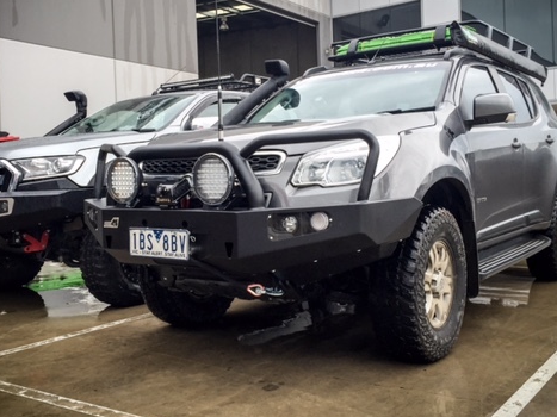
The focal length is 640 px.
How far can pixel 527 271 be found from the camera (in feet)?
19.6

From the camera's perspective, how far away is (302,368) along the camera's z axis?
331 cm

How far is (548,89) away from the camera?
1746 centimetres

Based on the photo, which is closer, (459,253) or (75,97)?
(459,253)

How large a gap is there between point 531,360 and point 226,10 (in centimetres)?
1863

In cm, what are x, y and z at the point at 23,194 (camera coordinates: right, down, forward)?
(-181, -10, 453)

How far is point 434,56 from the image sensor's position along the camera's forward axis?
4.21 m

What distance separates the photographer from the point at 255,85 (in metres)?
6.58

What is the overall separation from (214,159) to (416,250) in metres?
1.06

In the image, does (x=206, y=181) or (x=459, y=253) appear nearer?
(x=206, y=181)

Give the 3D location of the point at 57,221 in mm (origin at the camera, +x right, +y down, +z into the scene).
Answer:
(-1625, 91, 4729)

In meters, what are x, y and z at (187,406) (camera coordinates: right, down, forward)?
(-0.39, 0.86, 2.82)

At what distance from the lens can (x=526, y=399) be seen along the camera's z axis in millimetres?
2773

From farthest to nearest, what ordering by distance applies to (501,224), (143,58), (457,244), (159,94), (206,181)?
(143,58) > (159,94) > (501,224) > (457,244) > (206,181)

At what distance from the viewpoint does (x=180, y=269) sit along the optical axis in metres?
3.17

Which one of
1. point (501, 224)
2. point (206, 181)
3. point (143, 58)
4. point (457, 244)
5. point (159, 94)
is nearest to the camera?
point (206, 181)

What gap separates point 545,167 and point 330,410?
3104mm

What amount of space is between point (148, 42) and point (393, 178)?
1117 centimetres

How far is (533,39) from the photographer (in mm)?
17701

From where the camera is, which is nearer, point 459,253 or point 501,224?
point 459,253

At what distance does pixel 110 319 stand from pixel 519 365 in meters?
2.73

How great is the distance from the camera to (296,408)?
277cm

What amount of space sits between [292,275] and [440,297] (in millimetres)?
909
